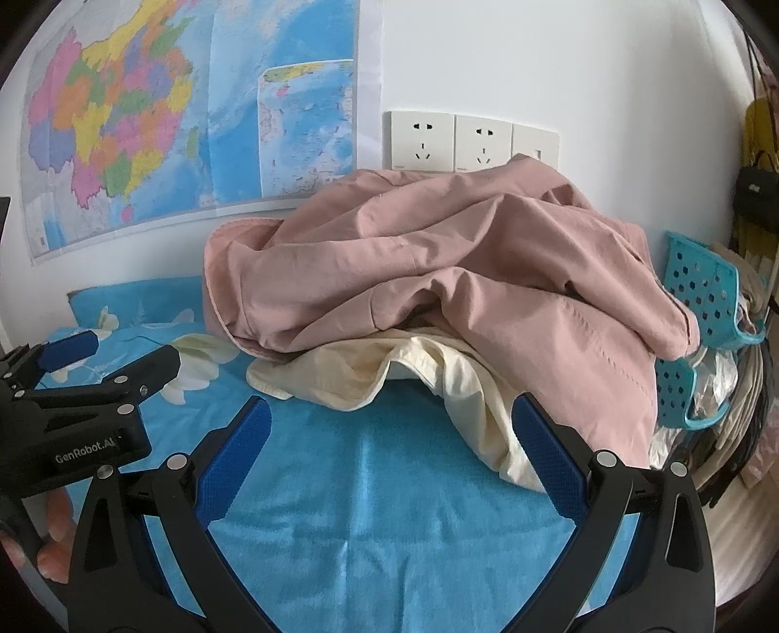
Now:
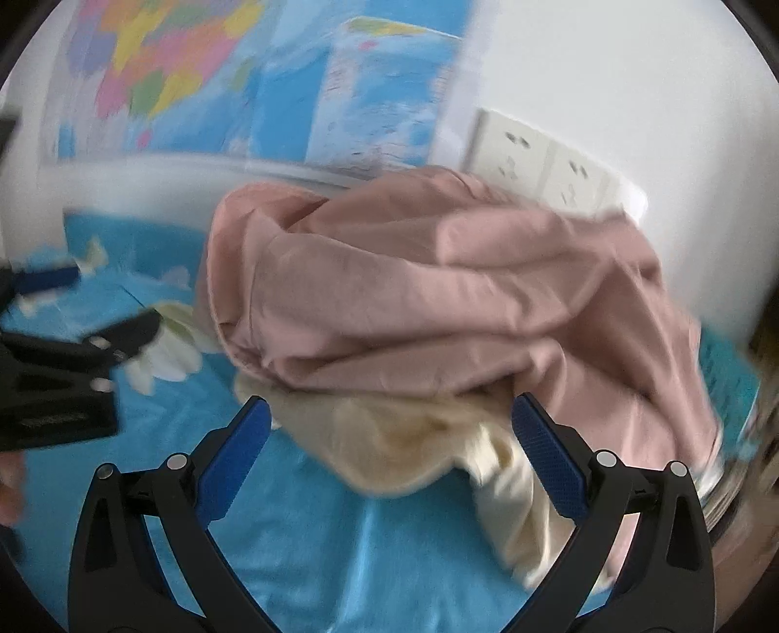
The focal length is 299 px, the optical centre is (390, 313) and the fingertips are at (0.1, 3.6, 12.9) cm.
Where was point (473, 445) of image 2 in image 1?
[407, 351]
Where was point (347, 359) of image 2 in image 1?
[315, 321]
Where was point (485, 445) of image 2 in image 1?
[419, 350]
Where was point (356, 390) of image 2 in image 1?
[326, 341]
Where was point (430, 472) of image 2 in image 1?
[382, 378]
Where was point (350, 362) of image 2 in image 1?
[316, 321]
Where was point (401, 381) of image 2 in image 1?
[351, 322]
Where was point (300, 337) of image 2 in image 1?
[280, 315]
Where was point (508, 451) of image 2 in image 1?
[442, 354]
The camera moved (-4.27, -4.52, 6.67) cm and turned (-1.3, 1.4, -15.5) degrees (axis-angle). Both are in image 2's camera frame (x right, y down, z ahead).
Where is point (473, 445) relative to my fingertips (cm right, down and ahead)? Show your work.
Same point in image 1: (407, 351)
Lens distortion: too large to triangulate
Depth by eye ≈ 14.2 cm
Right of the camera ≈ 4.4 cm
Down from the camera ≈ 7.0 cm
Offset = (right, down, depth) − fingertips = (4.4, 7.0, 14.2) − (0.1, 3.6, 12.9) = (4.3, 3.4, 1.3) cm
Between the fingers? no
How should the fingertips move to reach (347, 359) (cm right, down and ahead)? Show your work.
Same point in image 1: (315, 321)
Lens distortion: small
Without the rotation = (315, 321) rotated by (1.3, -1.4, 15.5) degrees = (309, 293)
Parallax in y = 293 − 359 = -66 px
Pixels from centre = 293 − 313 = -20 px
Depth = (focal length × move down − pixels from centre × move ahead) ÷ parallax = (299 × (-4.52) − (-20) × 6.67) ÷ (-66) = (-1351.48 − (-133.4)) ÷ (-66) = -1218.08 ÷ (-66) = 18.5 cm
Right of the camera = (x − centre x) × depth ÷ focal length = (347 − 390) × 18.5 ÷ 299 = -2.7 cm
Down from the camera = (y − centre y) × depth ÷ focal length = (359 − 313) × 18.5 ÷ 299 = 2.8 cm
Offset = (right, down, depth) − fingertips = (-2.7, 2.8, 18.5) − (0.1, 3.6, 12.9) = (-2.8, -0.8, 5.6) cm
Between the fingers? no
